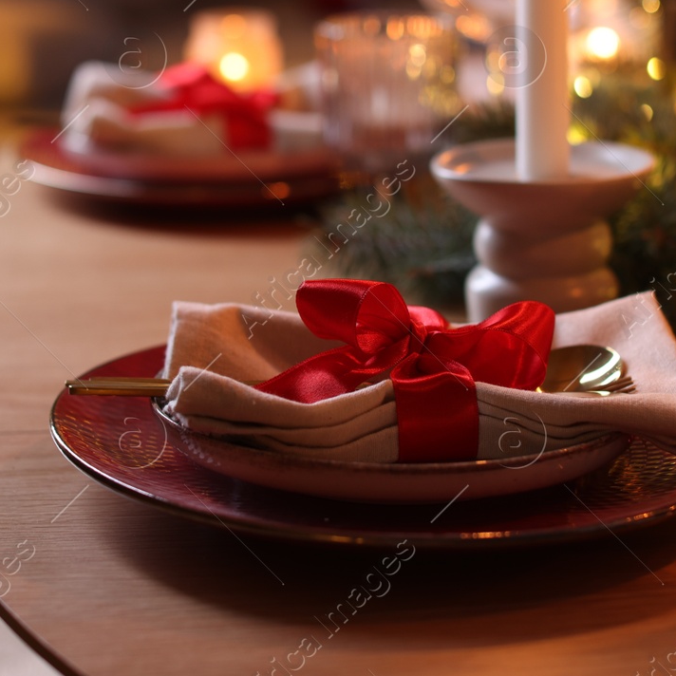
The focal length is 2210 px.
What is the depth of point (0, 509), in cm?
84.9
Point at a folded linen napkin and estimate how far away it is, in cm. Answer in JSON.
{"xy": [372, 406], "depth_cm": 80.8}
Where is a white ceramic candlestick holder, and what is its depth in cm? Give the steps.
Location: (541, 222)
Edge pixels: (473, 241), (656, 163)
Apparent size = √((656 - 473)² + (241 - 163)²) = 199 px
True size ≈ 9.2 cm
Depth = focal length · true size / apparent size = 2210 · 9.2 / 199 = 102.2 cm
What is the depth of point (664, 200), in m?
1.093
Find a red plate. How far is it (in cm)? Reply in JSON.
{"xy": [458, 522], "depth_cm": 79.6}
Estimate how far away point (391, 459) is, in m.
0.806
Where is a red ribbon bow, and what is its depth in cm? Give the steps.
Location: (416, 361)
Edge pixels: (258, 385), (544, 376)
Apparent size = √((544 - 258)² + (385 - 376)²) = 286 px
True size ≈ 11.1 cm
Depth = focal length · true size / apparent size = 2210 · 11.1 / 286 = 85.8 cm
